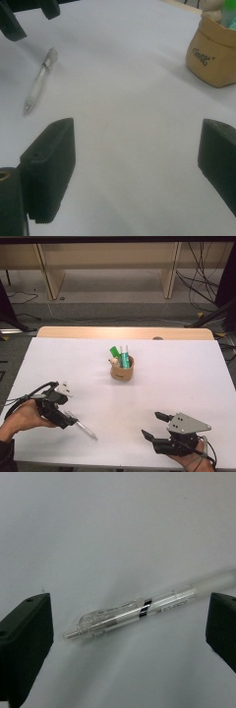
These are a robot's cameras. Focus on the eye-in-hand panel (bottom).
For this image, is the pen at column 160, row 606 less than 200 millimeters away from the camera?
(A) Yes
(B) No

A

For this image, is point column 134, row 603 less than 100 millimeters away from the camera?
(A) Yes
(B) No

B

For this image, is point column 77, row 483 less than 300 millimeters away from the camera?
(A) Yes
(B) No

A

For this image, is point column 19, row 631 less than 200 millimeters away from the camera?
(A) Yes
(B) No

A

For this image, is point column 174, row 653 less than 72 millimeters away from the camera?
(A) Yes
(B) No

B

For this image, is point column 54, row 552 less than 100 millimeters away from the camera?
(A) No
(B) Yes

A

